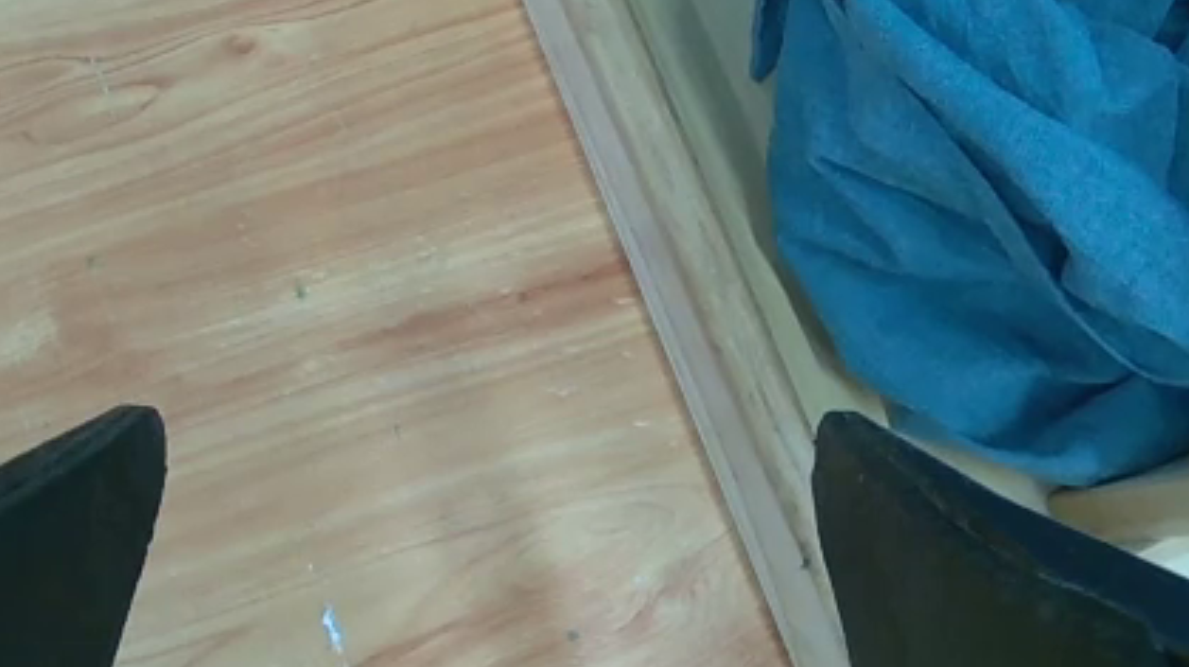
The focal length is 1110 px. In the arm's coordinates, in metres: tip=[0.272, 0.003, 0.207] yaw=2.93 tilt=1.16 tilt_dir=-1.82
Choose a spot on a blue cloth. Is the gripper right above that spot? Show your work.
Blue cloth: pixel (1051, 49)
Going straight down, the gripper lands at: (457, 545)
Offset right in the picture ≈ 0.132 m
Offset up in the picture ≈ 0.102 m
Picture right, in the arm's axes = (cos(yaw), sin(yaw)) = (cos(2.93), sin(2.93)) = (-0.978, 0.210)
Picture up, in the arm's axes = (-sin(yaw), cos(yaw)) = (-0.210, -0.978)
Move = offset right * picture right + offset up * picture up = 0.132 * (-0.978, 0.210) + 0.102 * (-0.210, -0.978) = (-0.151, -0.072) m
Goal = tip + move = (0.272, 0.003) + (-0.151, -0.072) = (0.121, -0.069) m
Length of the move = sqrt((-0.151)^2 + (-0.072)^2) = 0.167 m
Lined up (within 0.02 m)? 0.167 >= 0.02, so no
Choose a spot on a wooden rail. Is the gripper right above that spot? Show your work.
Wooden rail: pixel (625, 166)
Going straight down, the gripper lands at: (457, 545)
Offset right in the picture ≈ 0.047 m
Offset up in the picture ≈ 0.108 m
Picture right, in the arm's axes = (cos(yaw), sin(yaw)) = (cos(2.93), sin(2.93)) = (-0.978, 0.210)
Picture up, in the arm's axes = (-sin(yaw), cos(yaw)) = (-0.210, -0.978)
Move = offset right * picture right + offset up * picture up = 0.047 * (-0.978, 0.210) + 0.108 * (-0.210, -0.978) = (-0.069, -0.096) m
Goal = tip + move = (0.272, 0.003) + (-0.069, -0.096) = (0.203, -0.093) m
Length of the move = sqrt((-0.069)^2 + (-0.096)^2) = 0.118 m
Lined up (within 0.02 m)? 0.118 >= 0.02, so no
